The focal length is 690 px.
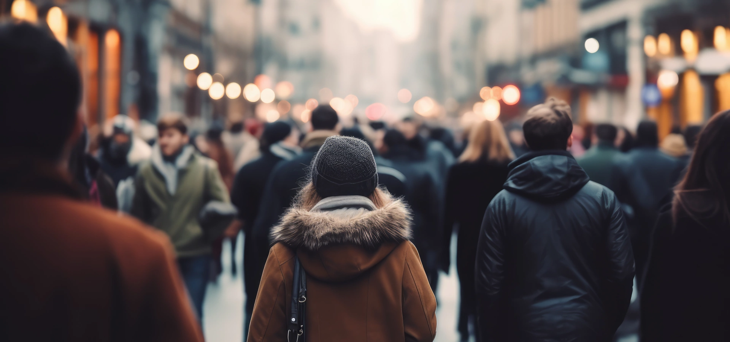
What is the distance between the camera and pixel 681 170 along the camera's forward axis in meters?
7.51

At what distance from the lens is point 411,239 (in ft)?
17.8

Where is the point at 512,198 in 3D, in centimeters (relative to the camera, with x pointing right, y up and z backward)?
(80, -15, -376)

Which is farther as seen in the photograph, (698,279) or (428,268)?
(428,268)

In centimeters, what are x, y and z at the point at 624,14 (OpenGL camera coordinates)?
(1002, 603, -2664)

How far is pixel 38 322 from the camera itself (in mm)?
1402

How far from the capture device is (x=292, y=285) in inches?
109

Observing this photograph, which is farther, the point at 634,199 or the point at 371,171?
the point at 634,199

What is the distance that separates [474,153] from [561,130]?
236cm

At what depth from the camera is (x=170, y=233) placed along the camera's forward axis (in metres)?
5.94

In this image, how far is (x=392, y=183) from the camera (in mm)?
5195

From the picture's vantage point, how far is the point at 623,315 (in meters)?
3.67

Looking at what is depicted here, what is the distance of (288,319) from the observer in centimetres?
280

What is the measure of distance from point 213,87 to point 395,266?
2466cm

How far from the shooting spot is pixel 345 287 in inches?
108

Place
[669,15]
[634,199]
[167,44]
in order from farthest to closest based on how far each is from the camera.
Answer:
[167,44] > [669,15] > [634,199]

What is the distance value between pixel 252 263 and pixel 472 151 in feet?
7.16

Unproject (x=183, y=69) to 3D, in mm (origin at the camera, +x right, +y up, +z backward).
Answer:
(-8184, 4575, -31094)

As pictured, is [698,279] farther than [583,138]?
No

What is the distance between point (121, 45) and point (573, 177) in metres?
21.8

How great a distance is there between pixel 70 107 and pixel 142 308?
47 centimetres

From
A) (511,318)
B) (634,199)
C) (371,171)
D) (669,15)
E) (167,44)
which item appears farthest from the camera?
(167,44)

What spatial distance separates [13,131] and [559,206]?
2.84 meters
